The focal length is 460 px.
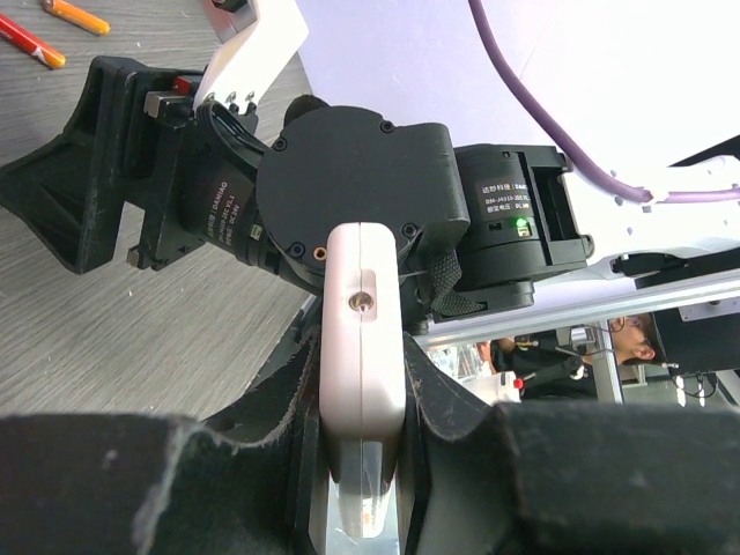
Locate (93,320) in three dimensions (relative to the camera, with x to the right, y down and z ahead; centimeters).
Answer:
(-17.0, 2.5, 27.5)

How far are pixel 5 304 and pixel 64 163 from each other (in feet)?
0.271

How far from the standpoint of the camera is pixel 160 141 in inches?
7.65

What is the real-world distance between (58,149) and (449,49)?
621mm

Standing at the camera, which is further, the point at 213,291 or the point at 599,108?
the point at 599,108

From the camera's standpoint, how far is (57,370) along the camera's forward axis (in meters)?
0.247

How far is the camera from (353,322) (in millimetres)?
90

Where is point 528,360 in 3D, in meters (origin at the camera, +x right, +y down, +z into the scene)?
(0.556, 0.283, 1.593)

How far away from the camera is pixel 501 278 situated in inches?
8.33

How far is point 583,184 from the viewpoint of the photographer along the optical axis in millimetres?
241

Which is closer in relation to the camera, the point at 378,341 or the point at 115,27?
the point at 378,341

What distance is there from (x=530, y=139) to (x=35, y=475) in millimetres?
787

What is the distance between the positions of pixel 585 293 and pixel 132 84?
31.47 inches

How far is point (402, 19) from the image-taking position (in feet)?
2.219

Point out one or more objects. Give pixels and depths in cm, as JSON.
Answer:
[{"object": "remote", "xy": [363, 335], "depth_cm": 8.8}]

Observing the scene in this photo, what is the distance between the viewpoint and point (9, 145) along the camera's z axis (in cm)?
25.0

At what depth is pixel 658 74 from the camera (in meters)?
0.657

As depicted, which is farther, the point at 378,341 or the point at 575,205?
the point at 575,205
